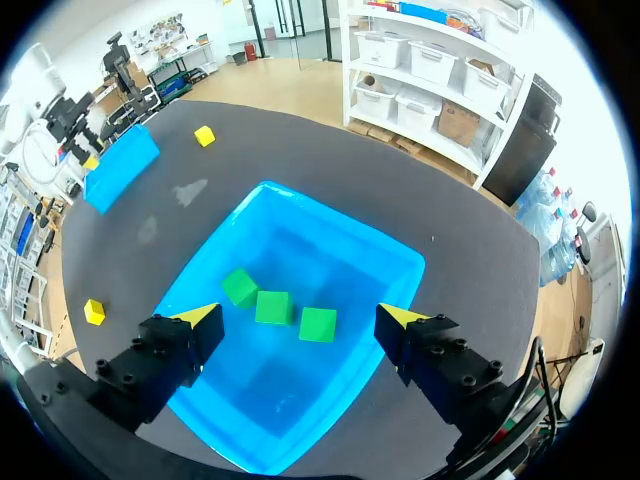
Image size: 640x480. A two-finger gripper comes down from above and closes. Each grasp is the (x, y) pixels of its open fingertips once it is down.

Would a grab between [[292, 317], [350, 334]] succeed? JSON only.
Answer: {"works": false, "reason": "blocked"}

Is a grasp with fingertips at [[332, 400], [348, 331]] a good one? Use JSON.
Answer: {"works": false, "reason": "slips"}

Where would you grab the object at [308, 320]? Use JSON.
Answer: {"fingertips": [[311, 362], [326, 290]]}

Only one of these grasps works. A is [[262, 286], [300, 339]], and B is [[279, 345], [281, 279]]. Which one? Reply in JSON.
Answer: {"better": "B", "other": "blocked"}

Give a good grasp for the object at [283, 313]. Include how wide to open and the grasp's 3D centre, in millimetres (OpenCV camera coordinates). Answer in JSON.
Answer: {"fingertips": [[276, 339], [283, 284]], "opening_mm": 57, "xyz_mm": [-27, 77, 198]}

